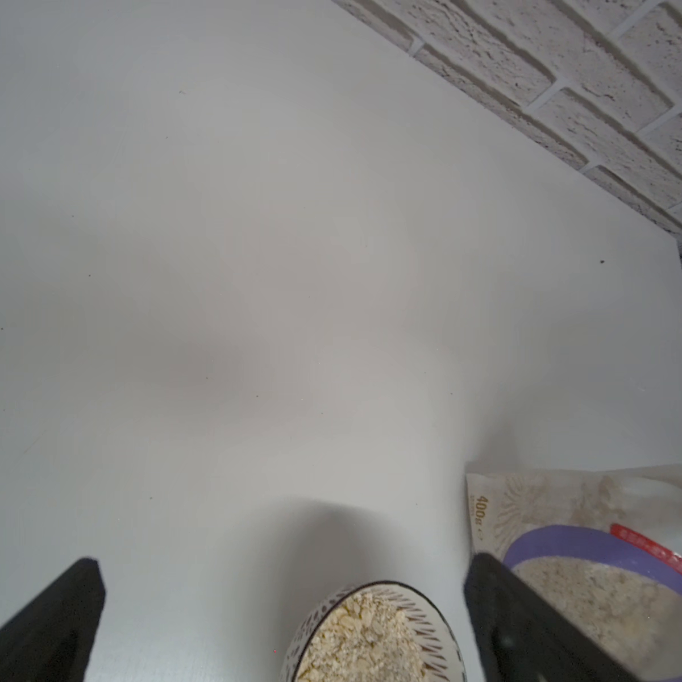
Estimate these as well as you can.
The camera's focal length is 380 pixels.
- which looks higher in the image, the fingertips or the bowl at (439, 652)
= the fingertips
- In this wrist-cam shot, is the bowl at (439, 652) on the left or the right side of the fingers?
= right
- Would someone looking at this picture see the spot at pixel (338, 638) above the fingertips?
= no
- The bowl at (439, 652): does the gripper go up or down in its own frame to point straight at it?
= down
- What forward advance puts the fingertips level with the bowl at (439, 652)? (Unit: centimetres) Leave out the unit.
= 6.3
